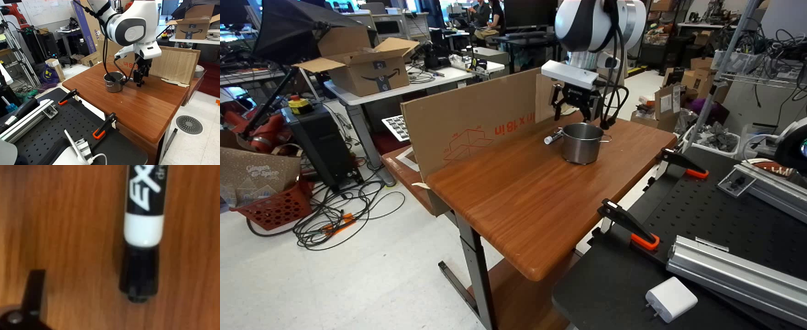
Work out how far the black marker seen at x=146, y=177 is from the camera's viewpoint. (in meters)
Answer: 0.144 m.
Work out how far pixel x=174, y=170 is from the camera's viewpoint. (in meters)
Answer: 0.158 m.
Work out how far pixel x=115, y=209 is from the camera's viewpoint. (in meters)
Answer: 0.159 m.
